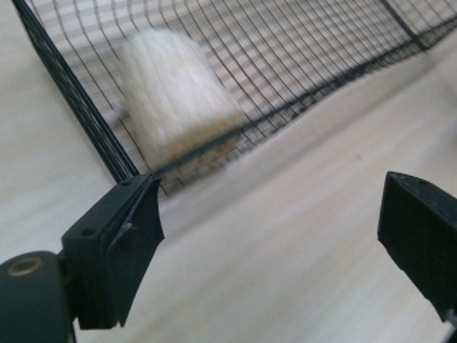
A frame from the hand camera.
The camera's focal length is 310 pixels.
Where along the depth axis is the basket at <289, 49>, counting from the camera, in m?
0.296
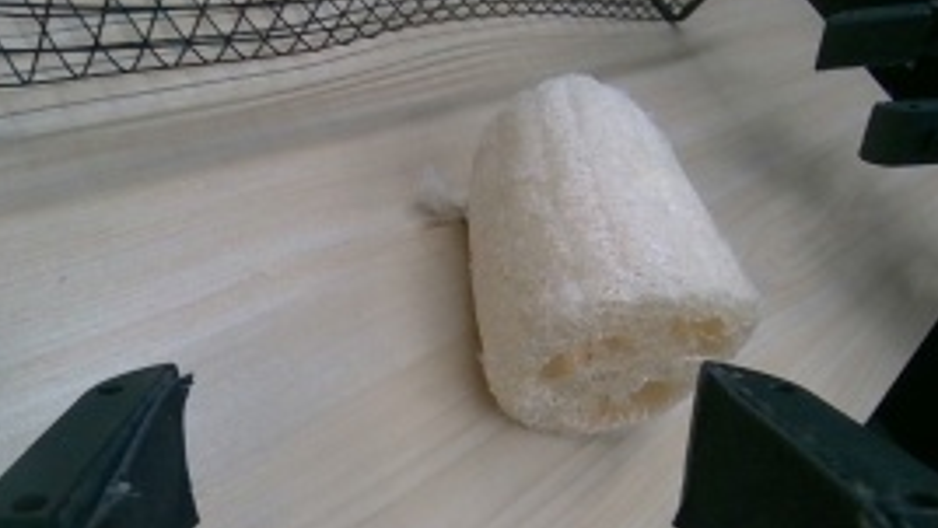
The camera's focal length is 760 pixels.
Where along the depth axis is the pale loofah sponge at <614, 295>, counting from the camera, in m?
0.163
